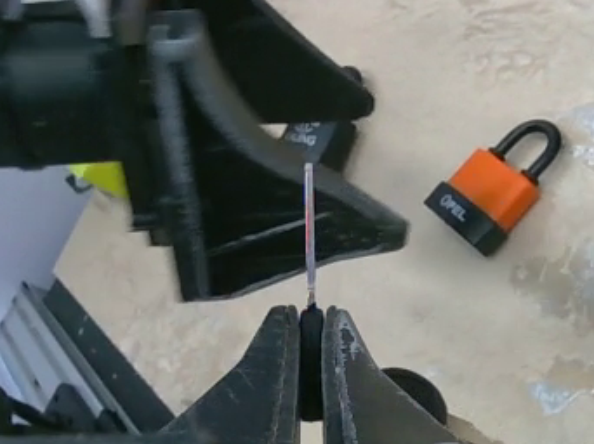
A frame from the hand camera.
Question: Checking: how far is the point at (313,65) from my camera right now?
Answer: 30.0 centimeters

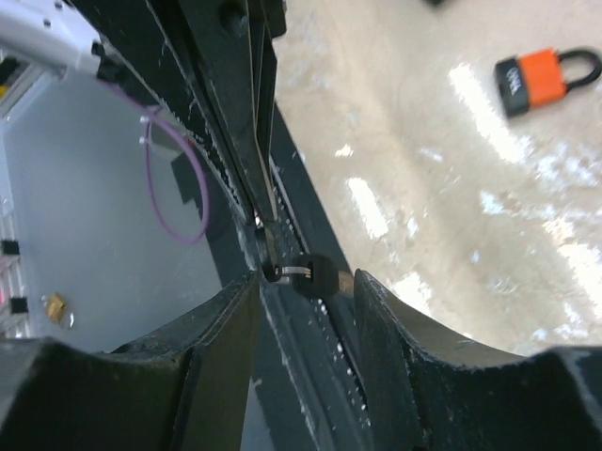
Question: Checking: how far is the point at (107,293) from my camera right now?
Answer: 52.7 centimeters

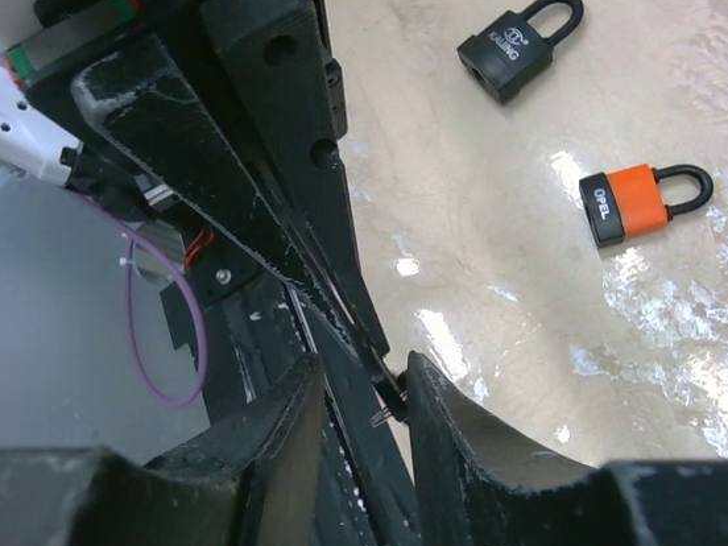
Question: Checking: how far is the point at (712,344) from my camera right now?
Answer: 29.6 centimeters

